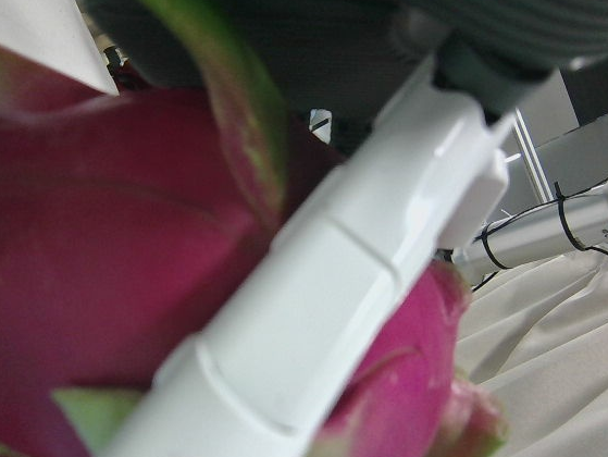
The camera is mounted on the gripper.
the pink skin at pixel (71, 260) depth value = 7.1cm
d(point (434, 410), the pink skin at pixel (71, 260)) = 6.3cm
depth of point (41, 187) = 7.7cm
